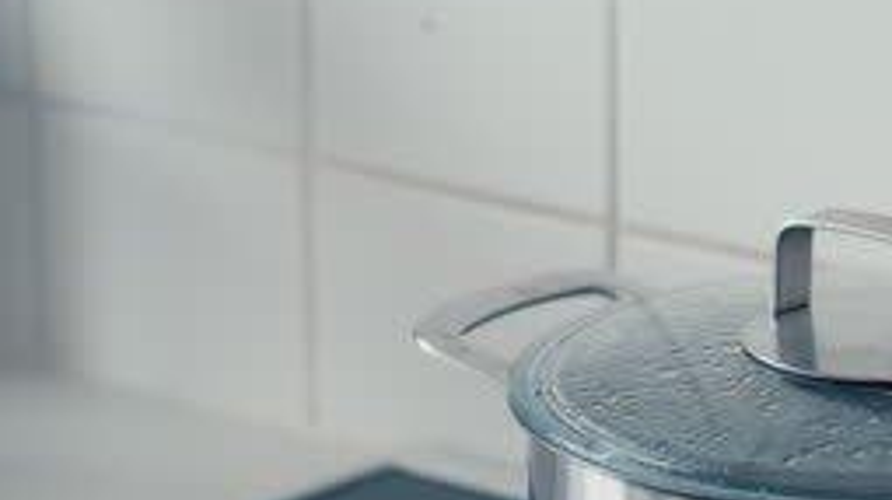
depth of the glass lid near [890, 389] (feet): 4.8
camera depth of the white ceramic tile near [173, 263] (feet): 6.6
estimated depth of the spot at [578, 466] (feet): 4.8
the spot at [886, 145] observed depth (feet): 5.7
the spot at [592, 236] depth estimate (feet): 6.1
the spot at [676, 47] distance from lens (feet): 5.9
